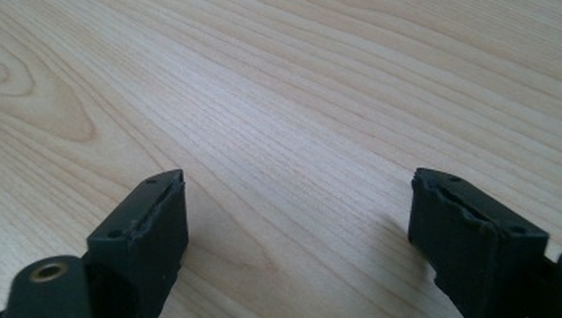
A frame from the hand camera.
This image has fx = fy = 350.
deeper object, point (34,90) vs point (260,15) - Point (260,15)
point (341,233) depth (from camera) - 11 cm
range to point (475,76) - 15 cm
camera range to point (341,200) - 11 cm
lens-to-point (18,208) distance - 11 cm
viewer distance to point (2,94) - 13 cm
